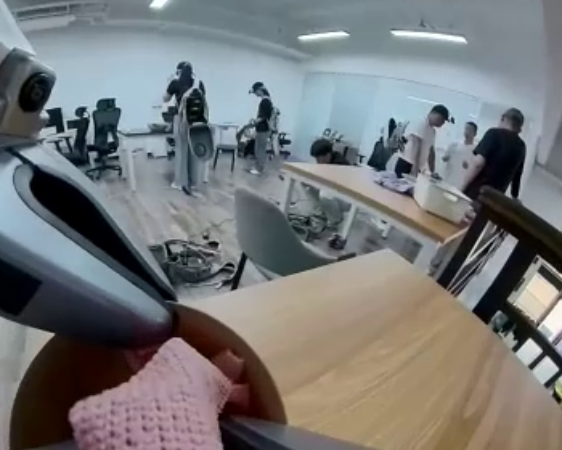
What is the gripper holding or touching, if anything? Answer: A pink, textured knit-like fabric item.
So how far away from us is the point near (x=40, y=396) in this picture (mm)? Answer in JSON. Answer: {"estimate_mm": 56}
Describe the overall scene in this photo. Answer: This is a bright indoor workspace with white walls, ceiling lights and a grey wood-look floor. Several people are standing around, some near a table on the right and others further back by desks and office chairs. Wooden-topped tables, a grey chair and a tangle of cables on the floor are also in view.
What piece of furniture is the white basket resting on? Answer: The white basket is resting on a wooden-topped table.
